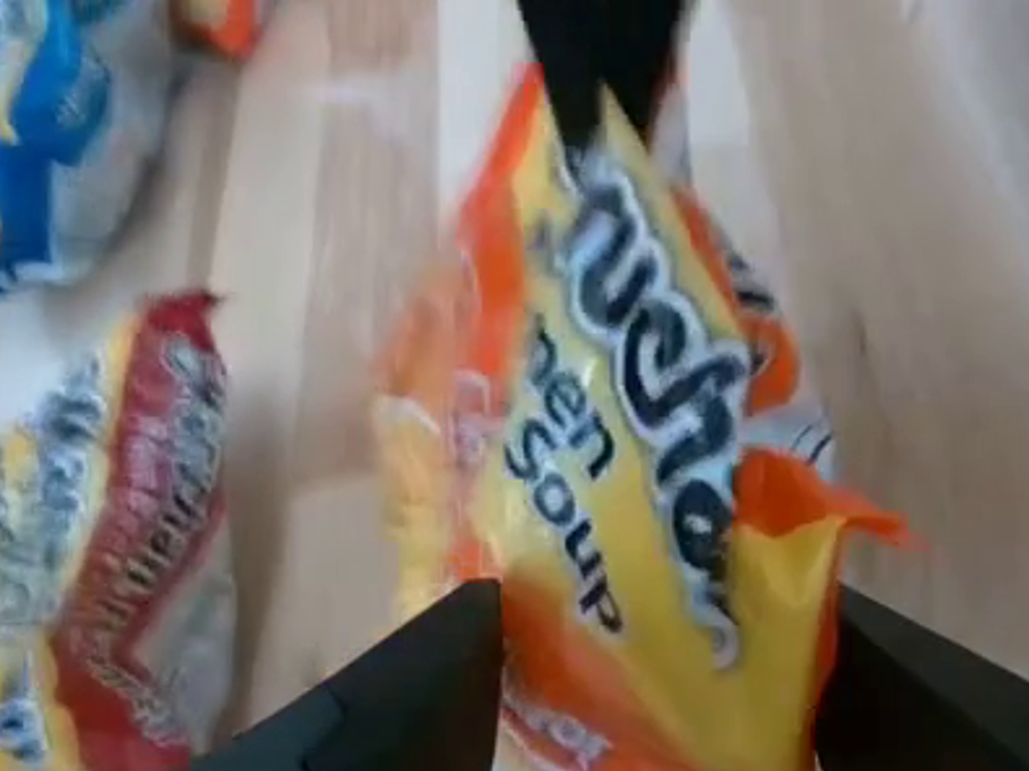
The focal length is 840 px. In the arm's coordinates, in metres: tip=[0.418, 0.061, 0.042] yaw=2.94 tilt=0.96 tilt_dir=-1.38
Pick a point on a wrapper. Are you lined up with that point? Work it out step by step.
Wrapper: pixel (71, 665)
Going straight down, the gripper lands at: (659, 617)
Gap right in the picture ≈ -0.116 m
Gap up in the picture ≈ 0.007 m (measured parallel to the ground, though from here the point appears below the landing spot)
Picture right, in the arm's axes = (cos(yaw), sin(yaw)) = (cos(2.94), sin(2.94)) = (-0.980, 0.200)
Picture up, in the arm's axes = (-sin(yaw), cos(yaw)) = (-0.200, -0.980)
Move = gap right × picture right + gap up × picture up = -0.116 × (-0.980, 0.200) + 0.007 × (-0.200, -0.980) = (0.112, -0.030) m
New position = tip + move = (0.418, 0.061) + (0.112, -0.030) = (0.530, 0.031) m
Length of the move = √(0.112² + (-0.030)²) = 0.116 m
Lined up (within 0.02 m)? 0.116 ≥ 0.02, so no
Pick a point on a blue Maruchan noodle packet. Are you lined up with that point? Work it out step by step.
Blue Maruchan noodle packet: pixel (58, 147)
Going straight down, the gripper lands at: (659, 617)
Gap right in the picture ≈ -0.195 m
Gap up in the picture ≈ 0.184 m
Picture right, in the arm's axes = (cos(yaw), sin(yaw)) = (cos(2.94), sin(2.94)) = (-0.980, 0.200)
Picture up, in the arm's axes = (-sin(yaw), cos(yaw)) = (-0.200, -0.980)
Move = gap right × picture right + gap up × picture up = -0.195 × (-0.980, 0.200) + 0.184 × (-0.200, -0.980) = (0.154, -0.219) m
New position = tip + move = (0.418, 0.061) + (0.154, -0.219) = (0.572, -0.158) m
Length of the move = √(0.154² + (-0.219)²) = 0.268 m
Lined up (within 0.02 m)? 0.268 ≥ 0.02, so no
